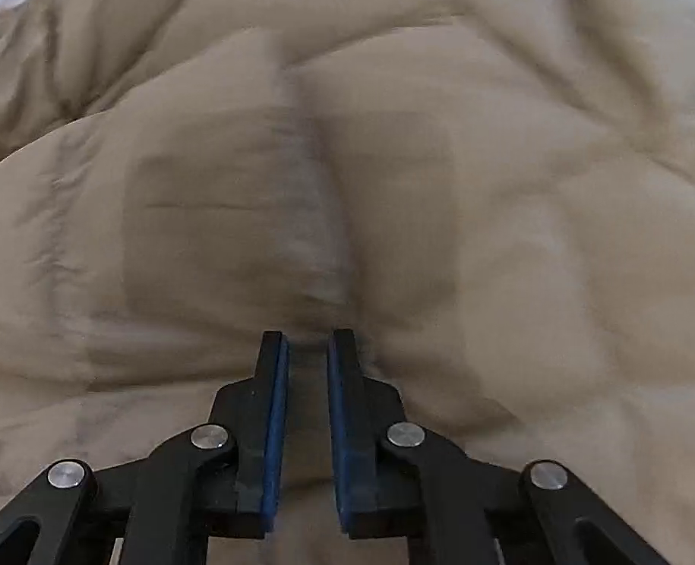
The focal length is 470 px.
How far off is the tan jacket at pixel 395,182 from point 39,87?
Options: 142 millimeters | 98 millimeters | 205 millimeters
142 millimeters
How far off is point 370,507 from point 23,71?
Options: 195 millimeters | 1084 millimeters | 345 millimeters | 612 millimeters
195 millimeters
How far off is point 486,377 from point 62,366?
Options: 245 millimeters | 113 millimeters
113 millimeters
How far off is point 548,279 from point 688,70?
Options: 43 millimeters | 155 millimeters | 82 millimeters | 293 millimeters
82 millimeters
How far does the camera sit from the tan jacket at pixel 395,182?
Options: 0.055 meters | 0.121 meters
0.121 meters
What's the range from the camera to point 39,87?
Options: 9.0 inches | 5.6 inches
5.6 inches
